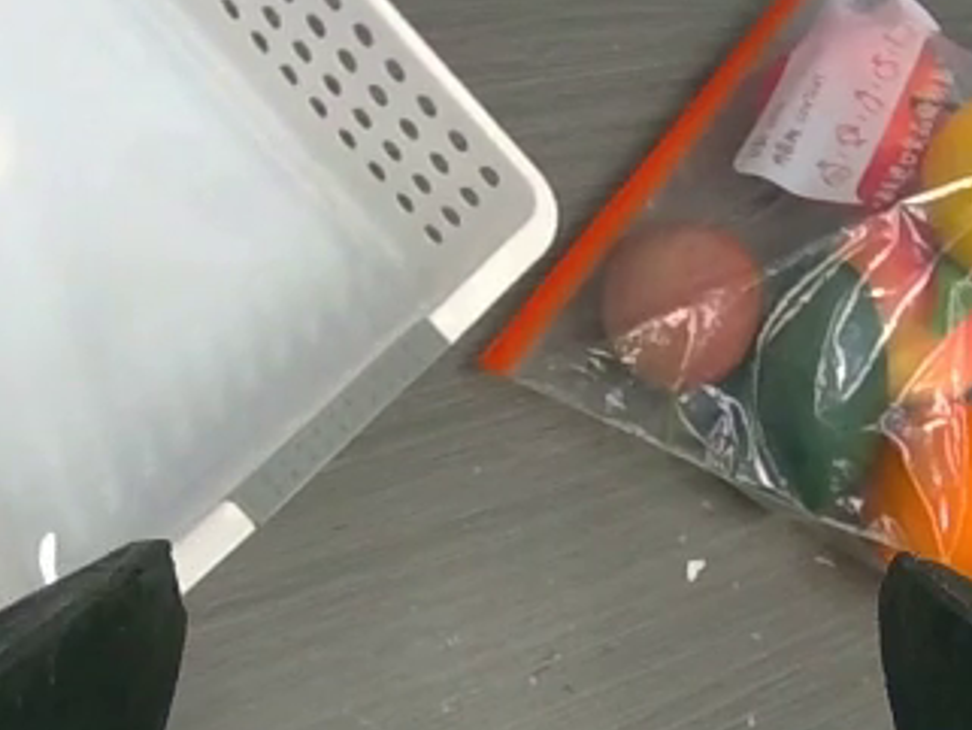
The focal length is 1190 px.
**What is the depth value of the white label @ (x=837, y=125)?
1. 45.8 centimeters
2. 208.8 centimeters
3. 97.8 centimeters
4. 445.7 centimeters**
1.

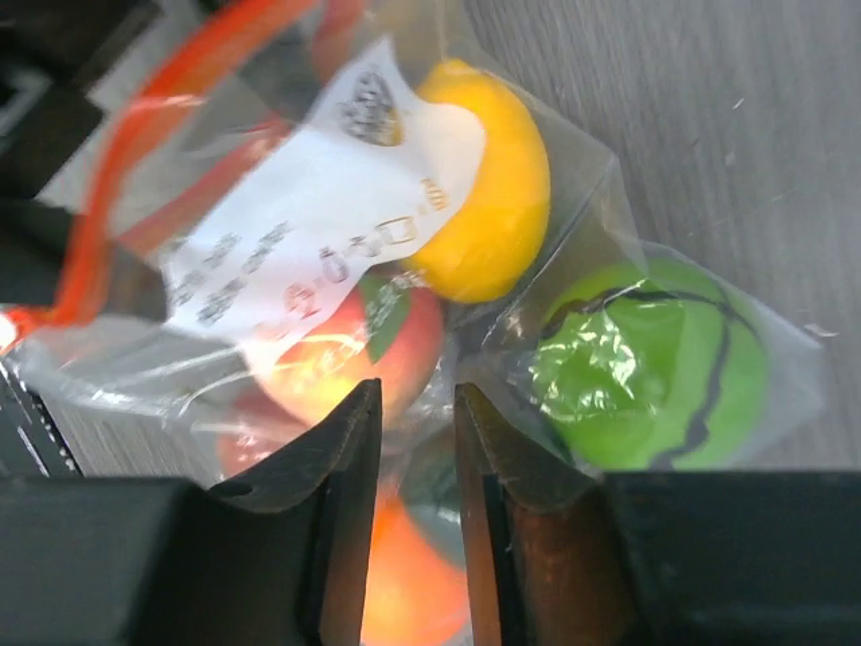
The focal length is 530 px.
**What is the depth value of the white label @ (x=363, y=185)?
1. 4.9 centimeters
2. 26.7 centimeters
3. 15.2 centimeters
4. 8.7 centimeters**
3.

